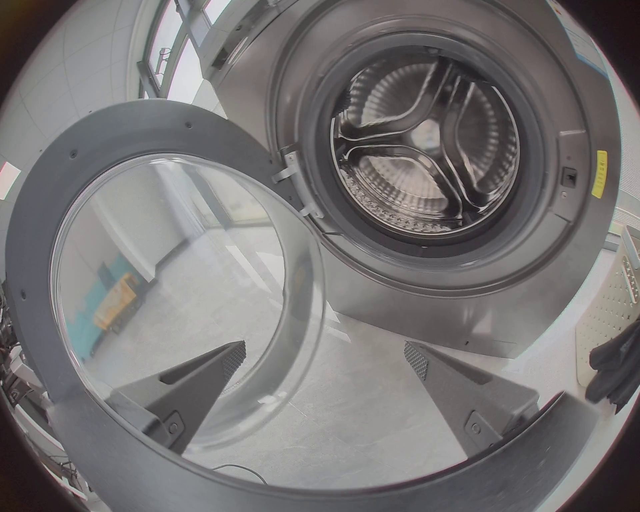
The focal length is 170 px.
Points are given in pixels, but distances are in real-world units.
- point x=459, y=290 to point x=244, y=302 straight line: 0.919 m
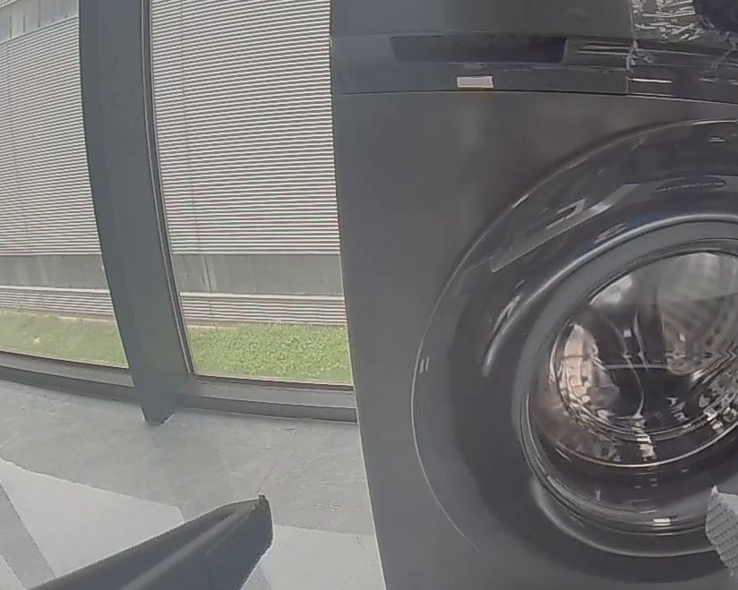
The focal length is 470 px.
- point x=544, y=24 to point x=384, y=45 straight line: 0.110 m
